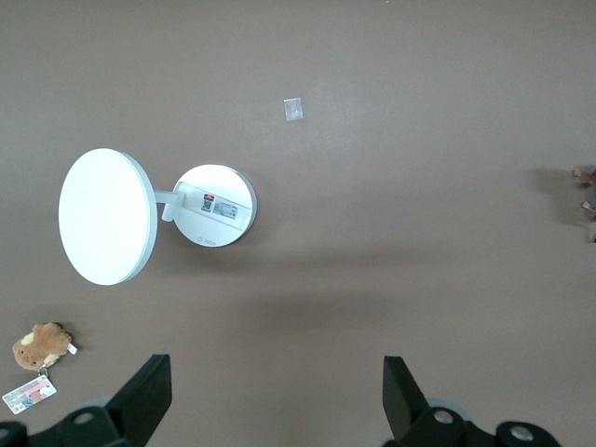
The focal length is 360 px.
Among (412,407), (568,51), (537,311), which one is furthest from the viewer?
(537,311)

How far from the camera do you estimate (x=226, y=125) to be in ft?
1.714

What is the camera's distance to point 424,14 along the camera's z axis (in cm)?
49.0

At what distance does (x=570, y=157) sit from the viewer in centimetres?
50.9

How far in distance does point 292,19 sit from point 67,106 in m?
0.353

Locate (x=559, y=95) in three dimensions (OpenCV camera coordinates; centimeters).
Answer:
(36.0, -18.4, 49.8)

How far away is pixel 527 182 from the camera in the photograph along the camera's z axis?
517 mm

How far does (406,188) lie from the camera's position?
1.723 feet

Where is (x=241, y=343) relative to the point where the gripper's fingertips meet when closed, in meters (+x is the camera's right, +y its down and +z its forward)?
(-0.083, 0.120, 0.404)

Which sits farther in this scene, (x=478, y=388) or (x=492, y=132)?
(x=478, y=388)

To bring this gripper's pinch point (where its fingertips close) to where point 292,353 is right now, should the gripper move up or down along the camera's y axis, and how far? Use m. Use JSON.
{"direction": "down", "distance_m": 0.136}

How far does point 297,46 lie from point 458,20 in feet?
0.732

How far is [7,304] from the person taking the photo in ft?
1.892

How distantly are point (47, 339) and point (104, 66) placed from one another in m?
0.420

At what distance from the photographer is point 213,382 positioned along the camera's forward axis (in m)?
0.580

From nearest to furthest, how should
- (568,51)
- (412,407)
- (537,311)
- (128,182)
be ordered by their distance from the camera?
(412,407)
(128,182)
(568,51)
(537,311)

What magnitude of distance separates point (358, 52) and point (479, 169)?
0.239 metres

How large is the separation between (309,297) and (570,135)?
44.0cm

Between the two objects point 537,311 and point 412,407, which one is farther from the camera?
point 537,311

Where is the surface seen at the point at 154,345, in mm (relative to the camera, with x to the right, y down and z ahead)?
(-236, 190, 576)

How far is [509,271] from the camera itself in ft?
1.756

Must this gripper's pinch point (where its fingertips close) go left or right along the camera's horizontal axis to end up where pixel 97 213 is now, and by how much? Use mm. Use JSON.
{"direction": "left", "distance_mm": 169}

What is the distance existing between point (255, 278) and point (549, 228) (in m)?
0.442

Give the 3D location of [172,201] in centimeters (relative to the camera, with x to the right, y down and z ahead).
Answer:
(-15.4, -3.1, 43.4)

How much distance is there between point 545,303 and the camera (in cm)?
53.9

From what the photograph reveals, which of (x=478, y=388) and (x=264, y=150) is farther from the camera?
(x=478, y=388)

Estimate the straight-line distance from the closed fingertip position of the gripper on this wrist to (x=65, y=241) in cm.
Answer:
27.1
